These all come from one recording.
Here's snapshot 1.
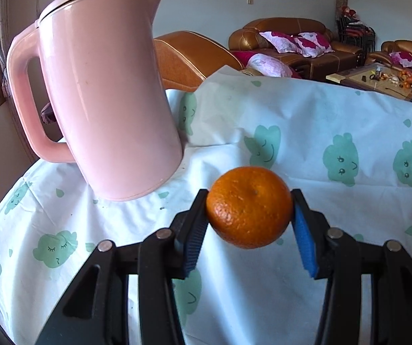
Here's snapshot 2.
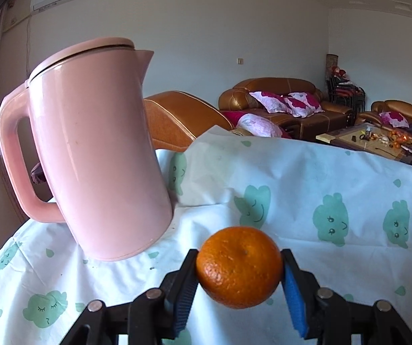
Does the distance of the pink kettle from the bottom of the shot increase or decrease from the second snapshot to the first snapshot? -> increase
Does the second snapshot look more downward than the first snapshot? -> no
